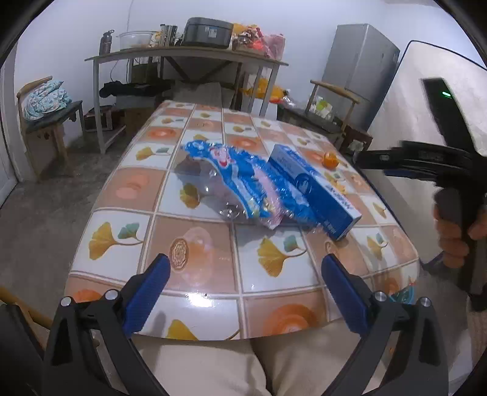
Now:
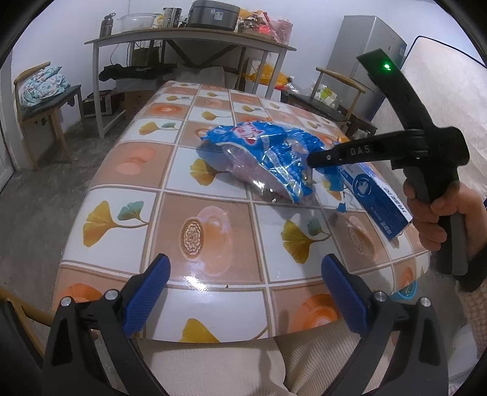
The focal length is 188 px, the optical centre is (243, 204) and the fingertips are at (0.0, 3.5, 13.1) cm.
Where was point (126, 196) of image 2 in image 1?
[125, 218]
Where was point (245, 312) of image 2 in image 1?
[220, 316]
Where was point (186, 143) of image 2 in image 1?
[177, 167]
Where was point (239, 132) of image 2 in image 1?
[218, 158]
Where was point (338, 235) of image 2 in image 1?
[314, 250]
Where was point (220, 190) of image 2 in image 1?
[205, 213]
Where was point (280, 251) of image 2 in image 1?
[254, 266]
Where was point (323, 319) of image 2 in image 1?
[293, 327]
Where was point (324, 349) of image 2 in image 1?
[303, 356]
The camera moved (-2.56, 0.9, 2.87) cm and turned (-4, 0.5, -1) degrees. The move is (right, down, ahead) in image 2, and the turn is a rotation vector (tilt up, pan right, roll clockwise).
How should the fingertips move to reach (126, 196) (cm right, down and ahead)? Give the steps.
In image 1: (125, 218)
Lens distortion: too large to triangulate
Depth ≈ 16.5 cm
Right of the camera ≈ -12.0 cm
Down from the camera ≈ -0.8 cm
From the fingertips = (right, down, depth) - fingertips = (-12.0, -0.8, 16.5) - (0.0, 3.5, 13.1) = (-12.0, -4.3, 3.4) cm
Is that point where the fingertips would close? no
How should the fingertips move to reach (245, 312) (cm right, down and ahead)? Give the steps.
In image 1: (220, 316)
Lens distortion: too large to triangulate
Depth ≈ 12.9 cm
Right of the camera ≈ 0.1 cm
Down from the camera ≈ 8.4 cm
From the fingertips = (right, down, depth) - fingertips = (0.1, 8.4, 12.9) - (0.0, 3.5, 13.1) = (0.1, 4.9, -0.2) cm
Is that point where the fingertips would close? no
